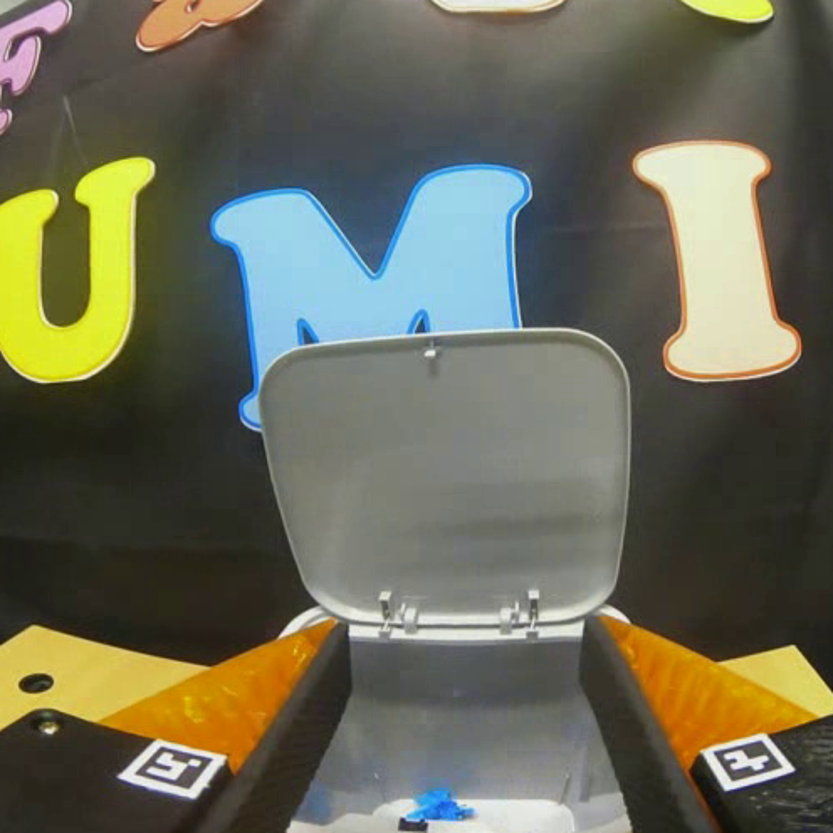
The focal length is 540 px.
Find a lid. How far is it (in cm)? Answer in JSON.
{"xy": [447, 435], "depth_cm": 27.0}
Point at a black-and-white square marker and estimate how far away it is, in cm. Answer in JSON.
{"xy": [744, 763], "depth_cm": 5.8}
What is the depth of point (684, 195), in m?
0.51
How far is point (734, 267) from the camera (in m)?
0.52
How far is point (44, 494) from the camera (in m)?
0.54
